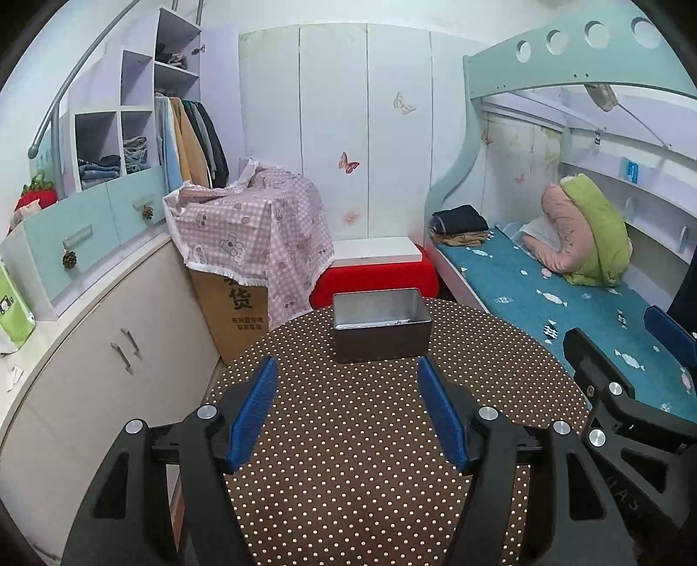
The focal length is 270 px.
Q1. I'd like the distance from the camera to pixel (332,168).
A1. 60.3 inches.

Q2. how far is the white board @ (376,250) from the pink checked cloth @ (248,244) in real life
A2. 33.4 inches.

Q3. Looking at this photo, what's the depth of the blue mattress @ (566,305)?
A3. 37.3 inches.

Q4. Let me know the depth of the brown polka-dot cloth @ (357,418).
A4. 12.5 inches.

Q5. Find which of the grey metal tin @ (381,327) and the white board @ (376,250) lies farther from the camera.
A5. The white board.

